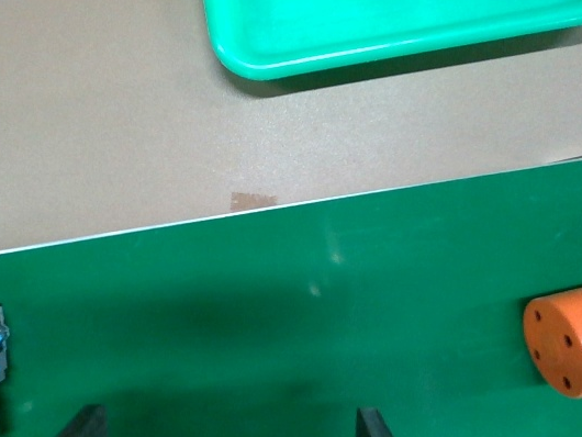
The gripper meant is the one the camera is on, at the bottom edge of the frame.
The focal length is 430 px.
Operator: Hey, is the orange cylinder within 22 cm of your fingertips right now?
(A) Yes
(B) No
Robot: (A) Yes
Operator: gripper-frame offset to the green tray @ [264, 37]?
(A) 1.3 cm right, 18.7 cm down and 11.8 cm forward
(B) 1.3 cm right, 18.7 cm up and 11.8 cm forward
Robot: (B) 1.3 cm right, 18.7 cm up and 11.8 cm forward
